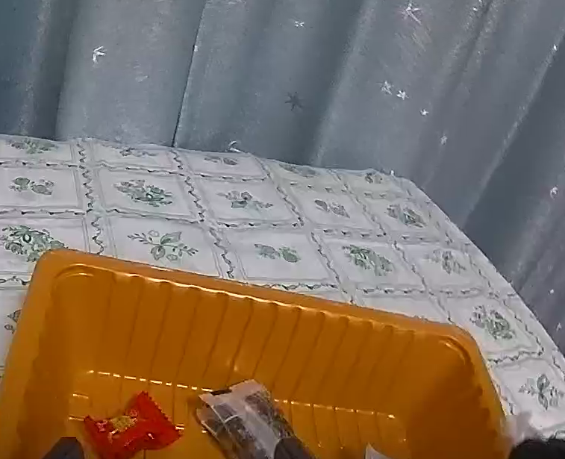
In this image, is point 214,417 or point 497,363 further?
point 497,363

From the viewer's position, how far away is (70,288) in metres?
0.274

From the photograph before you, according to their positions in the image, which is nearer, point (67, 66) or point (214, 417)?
point (214, 417)

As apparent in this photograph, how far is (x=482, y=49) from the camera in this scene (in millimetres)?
778

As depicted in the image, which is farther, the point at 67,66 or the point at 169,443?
the point at 67,66

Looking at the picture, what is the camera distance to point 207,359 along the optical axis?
0.314 m

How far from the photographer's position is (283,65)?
0.668m

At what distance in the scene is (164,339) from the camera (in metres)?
0.302

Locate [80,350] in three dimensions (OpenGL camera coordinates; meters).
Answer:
(-0.112, -0.066, -0.290)

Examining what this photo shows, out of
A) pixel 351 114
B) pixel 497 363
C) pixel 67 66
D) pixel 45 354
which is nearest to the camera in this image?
pixel 45 354

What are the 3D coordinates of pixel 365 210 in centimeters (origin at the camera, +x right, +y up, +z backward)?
(9.2, 2.2, -61.6)

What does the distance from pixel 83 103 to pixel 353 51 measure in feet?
1.067

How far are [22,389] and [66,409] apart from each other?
73mm

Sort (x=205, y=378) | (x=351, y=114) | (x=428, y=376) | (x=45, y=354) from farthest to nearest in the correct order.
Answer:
(x=351, y=114) > (x=428, y=376) > (x=205, y=378) > (x=45, y=354)

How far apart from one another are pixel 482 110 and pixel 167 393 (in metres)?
0.722

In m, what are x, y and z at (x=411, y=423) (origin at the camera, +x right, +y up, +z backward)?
(0.090, -0.125, -0.350)

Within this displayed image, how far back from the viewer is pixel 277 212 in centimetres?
54.0

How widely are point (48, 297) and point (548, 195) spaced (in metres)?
0.851

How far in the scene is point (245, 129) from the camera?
2.252ft

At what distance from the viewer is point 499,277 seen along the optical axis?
0.598m

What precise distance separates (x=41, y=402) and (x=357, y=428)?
0.659ft

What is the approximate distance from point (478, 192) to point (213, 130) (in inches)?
20.13

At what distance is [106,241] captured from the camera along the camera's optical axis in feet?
1.350
